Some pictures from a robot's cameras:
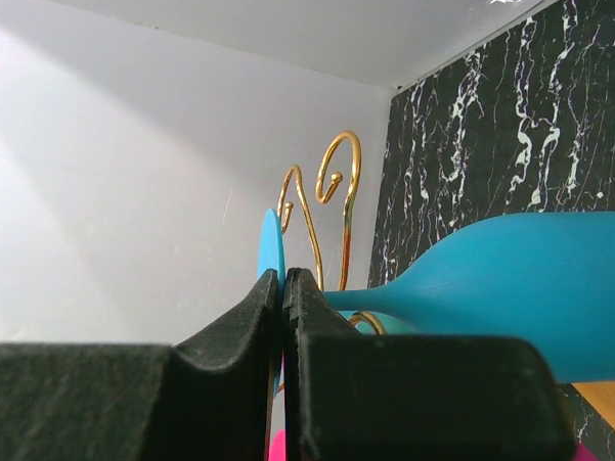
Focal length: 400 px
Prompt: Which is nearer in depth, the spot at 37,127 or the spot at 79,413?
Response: The spot at 79,413

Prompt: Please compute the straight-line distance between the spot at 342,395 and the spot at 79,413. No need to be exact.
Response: 2 centimetres

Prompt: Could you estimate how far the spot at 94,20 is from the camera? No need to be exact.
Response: 74 centimetres

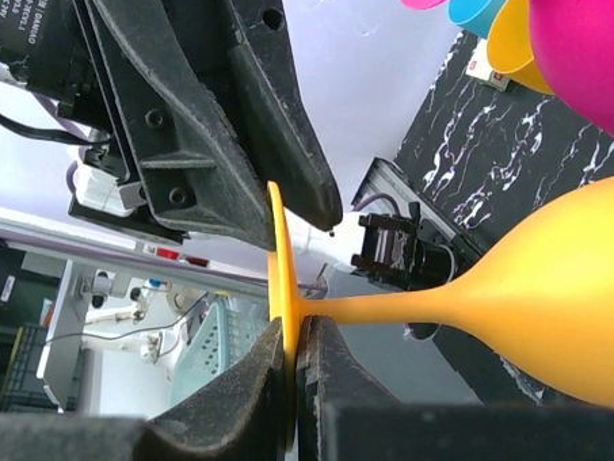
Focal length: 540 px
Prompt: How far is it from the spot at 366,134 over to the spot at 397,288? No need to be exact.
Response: 35 centimetres

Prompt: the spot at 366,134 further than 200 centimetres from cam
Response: No

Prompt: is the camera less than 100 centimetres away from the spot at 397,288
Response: Yes

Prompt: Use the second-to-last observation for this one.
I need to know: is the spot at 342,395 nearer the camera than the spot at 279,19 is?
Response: Yes

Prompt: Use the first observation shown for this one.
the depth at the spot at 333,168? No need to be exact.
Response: 90 centimetres

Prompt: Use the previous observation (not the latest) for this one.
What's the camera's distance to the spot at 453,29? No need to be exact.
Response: 65 centimetres

